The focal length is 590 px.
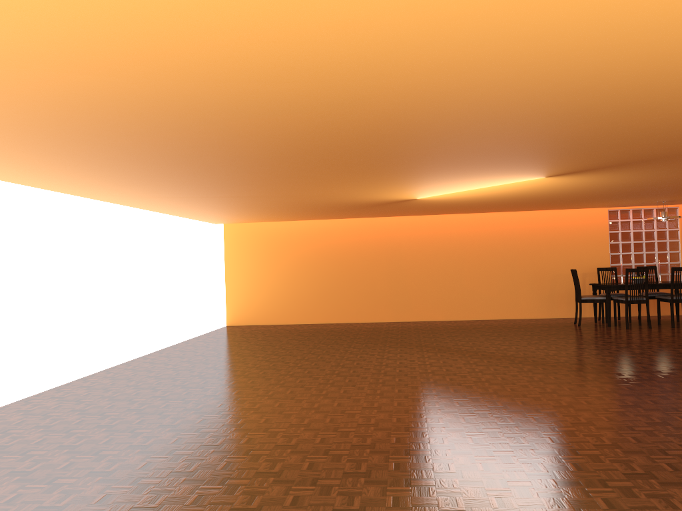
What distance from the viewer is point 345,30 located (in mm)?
1850

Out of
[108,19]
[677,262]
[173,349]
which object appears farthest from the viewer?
[677,262]

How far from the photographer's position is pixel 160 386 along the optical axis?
5018 millimetres

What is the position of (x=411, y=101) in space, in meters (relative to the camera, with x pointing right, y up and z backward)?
(0.32, 0.70, -2.69)

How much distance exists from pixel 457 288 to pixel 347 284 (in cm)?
181

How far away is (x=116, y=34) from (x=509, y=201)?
20.8ft

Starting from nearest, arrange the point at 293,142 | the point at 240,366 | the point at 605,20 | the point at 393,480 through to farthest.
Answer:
the point at 605,20
the point at 393,480
the point at 293,142
the point at 240,366

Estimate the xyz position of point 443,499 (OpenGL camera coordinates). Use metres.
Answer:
(0.42, -1.01, -2.43)

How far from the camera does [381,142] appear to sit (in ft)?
11.8

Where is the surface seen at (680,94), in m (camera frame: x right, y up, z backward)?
(1.56, 0.74, -2.72)

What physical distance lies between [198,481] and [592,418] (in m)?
2.33

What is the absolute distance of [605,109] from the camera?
2955 mm

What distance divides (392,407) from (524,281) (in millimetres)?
6175

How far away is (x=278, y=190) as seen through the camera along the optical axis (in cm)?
568

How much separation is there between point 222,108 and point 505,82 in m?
1.25

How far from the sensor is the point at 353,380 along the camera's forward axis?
16.3ft

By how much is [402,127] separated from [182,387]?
300 cm

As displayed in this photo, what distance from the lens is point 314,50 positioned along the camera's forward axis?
2.01 metres

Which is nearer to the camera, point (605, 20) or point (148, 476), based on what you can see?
point (605, 20)

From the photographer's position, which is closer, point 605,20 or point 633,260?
point 605,20

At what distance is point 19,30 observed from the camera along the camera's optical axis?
5.79 ft

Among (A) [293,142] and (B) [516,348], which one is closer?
(A) [293,142]

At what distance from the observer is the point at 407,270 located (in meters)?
9.77
